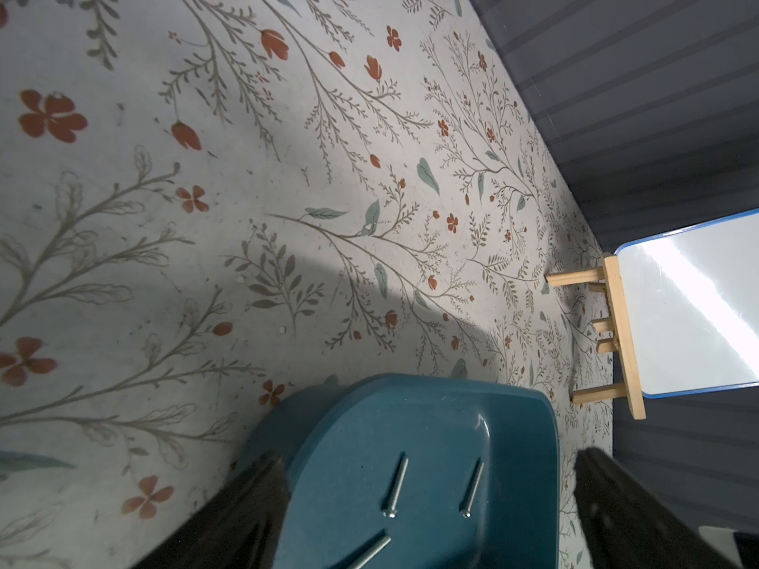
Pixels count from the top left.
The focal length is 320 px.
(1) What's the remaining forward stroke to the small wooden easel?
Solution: Projected onto the approach axis, the distance from the fingertips to the small wooden easel comes to 0.274 m.
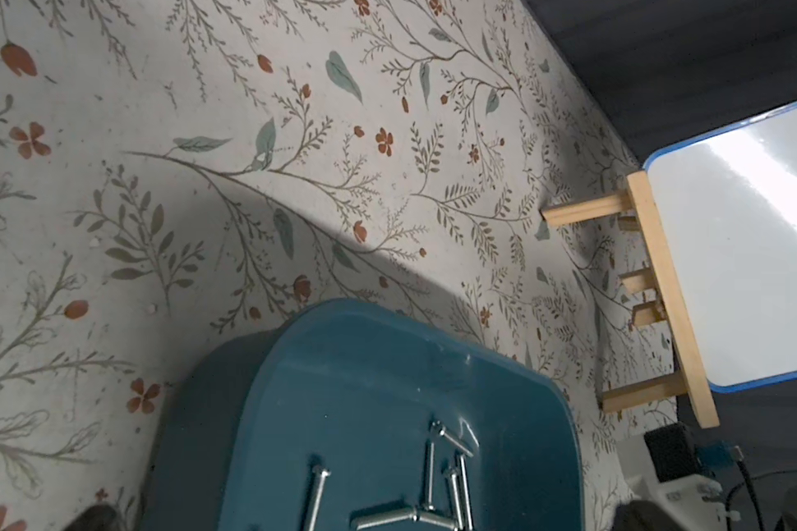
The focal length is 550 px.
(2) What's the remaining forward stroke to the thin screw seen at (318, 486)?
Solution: Projected onto the approach axis, the distance from the fingertips to the thin screw seen at (318, 486) comes to 0.103 m.
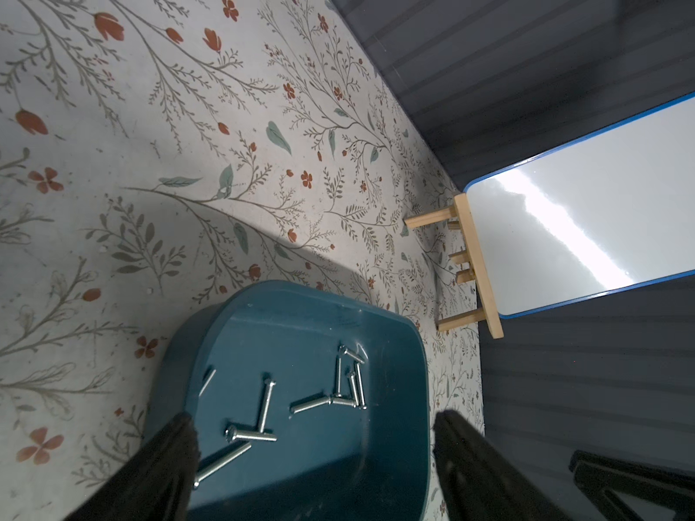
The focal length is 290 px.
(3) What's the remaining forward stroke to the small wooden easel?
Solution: Projected onto the approach axis, the distance from the fingertips to the small wooden easel comes to 0.299 m.
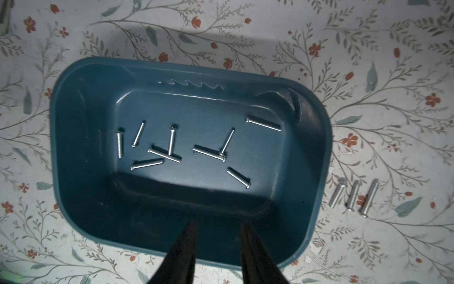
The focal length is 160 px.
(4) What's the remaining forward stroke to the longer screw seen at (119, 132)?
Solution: Projected onto the approach axis, the distance from the fingertips to the longer screw seen at (119, 132) comes to 0.122 m.
